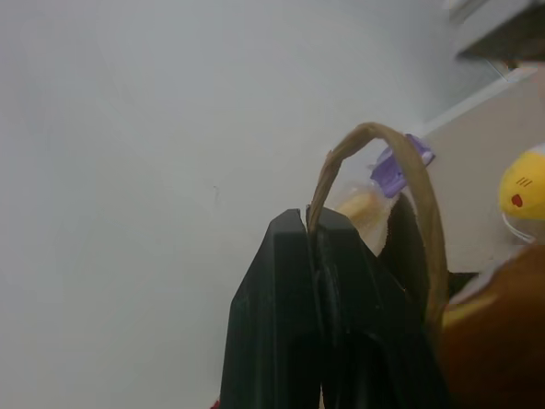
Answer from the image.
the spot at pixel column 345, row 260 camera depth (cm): 7
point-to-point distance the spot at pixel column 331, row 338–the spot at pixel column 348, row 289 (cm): 1
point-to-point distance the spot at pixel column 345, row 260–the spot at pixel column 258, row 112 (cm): 75
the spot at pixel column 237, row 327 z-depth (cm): 7
